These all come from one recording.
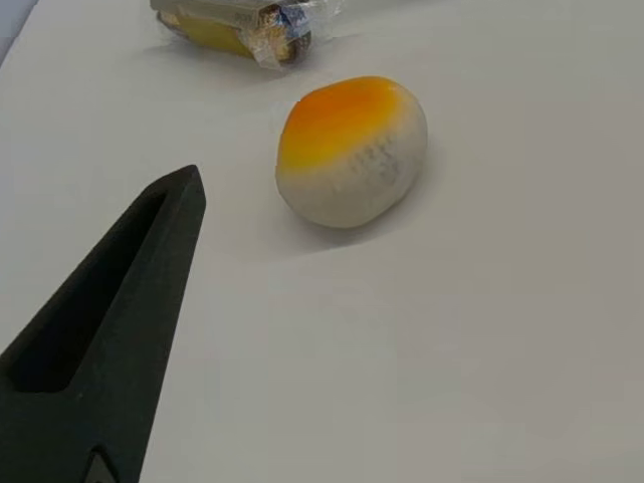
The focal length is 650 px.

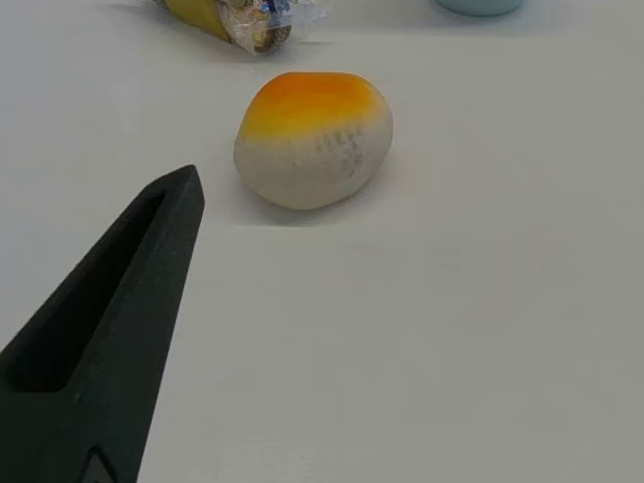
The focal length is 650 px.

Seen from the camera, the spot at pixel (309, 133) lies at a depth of 24.1 centimetres.
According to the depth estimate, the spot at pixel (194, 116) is 31.3 centimetres from the camera.
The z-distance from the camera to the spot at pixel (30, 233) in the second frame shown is 26.5 centimetres.
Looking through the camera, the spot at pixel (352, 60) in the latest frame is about 34.0 centimetres away.
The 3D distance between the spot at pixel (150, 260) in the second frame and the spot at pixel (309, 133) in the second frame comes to 15.1 centimetres.
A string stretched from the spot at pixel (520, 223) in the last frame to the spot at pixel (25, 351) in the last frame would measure 19.7 centimetres.
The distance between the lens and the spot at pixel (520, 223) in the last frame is 24.4 centimetres.
